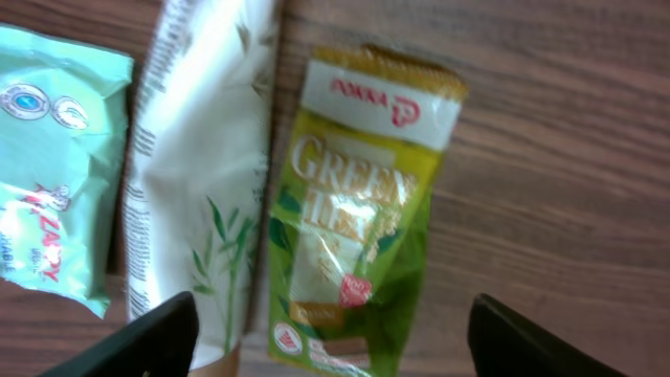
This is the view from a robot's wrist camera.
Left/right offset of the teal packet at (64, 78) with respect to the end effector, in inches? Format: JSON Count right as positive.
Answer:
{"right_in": -4.4}
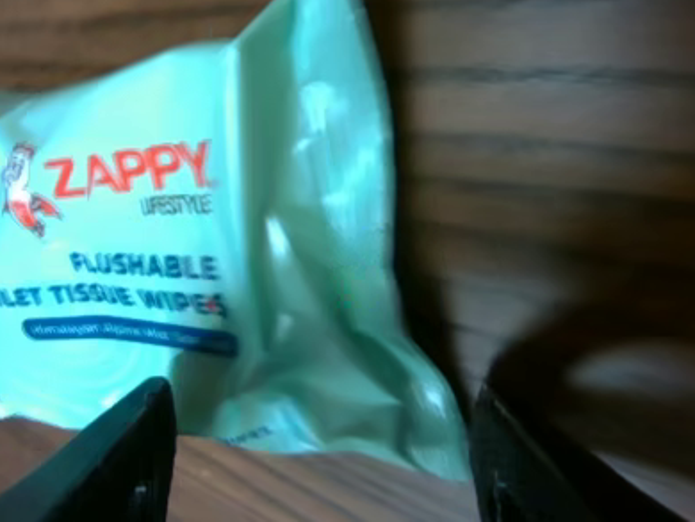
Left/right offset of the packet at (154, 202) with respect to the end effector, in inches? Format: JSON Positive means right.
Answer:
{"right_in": -1.1}
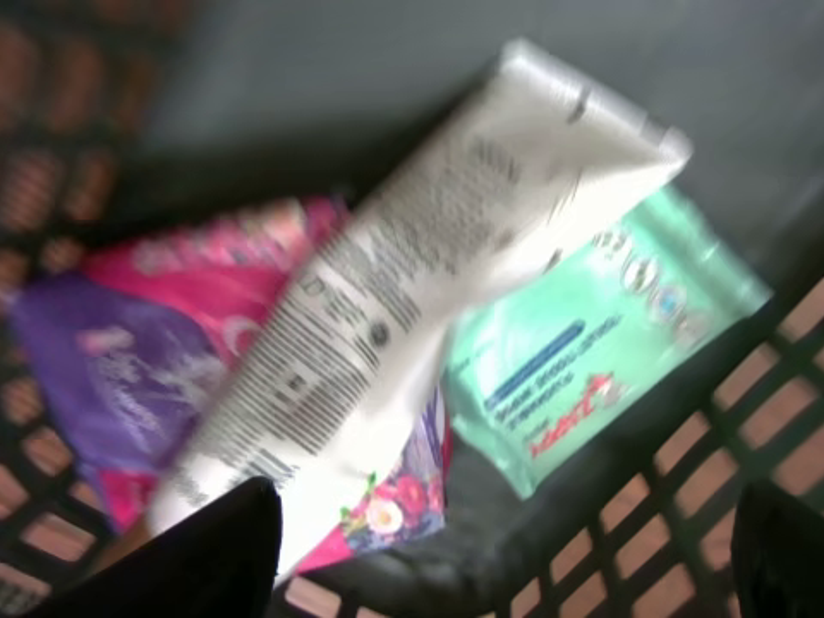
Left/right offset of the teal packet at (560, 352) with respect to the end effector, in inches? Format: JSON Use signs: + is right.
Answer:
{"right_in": 1.0}
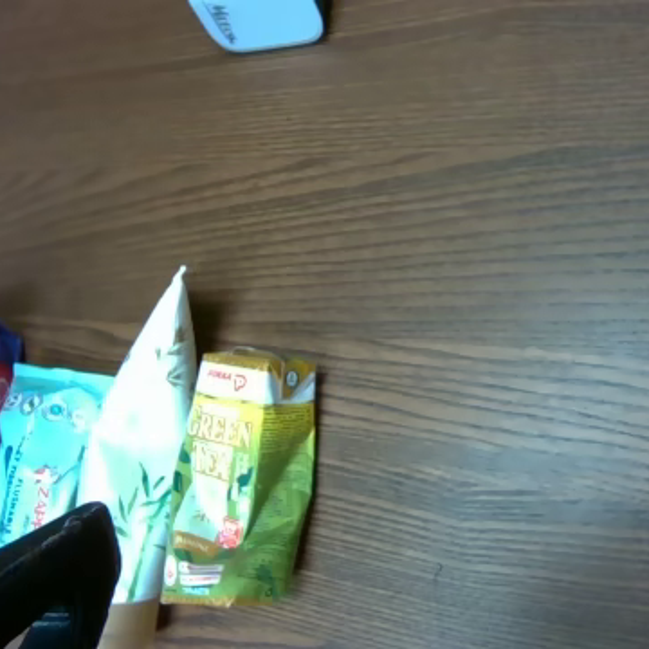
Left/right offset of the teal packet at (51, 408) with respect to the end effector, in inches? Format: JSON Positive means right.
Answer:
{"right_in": -8.6}
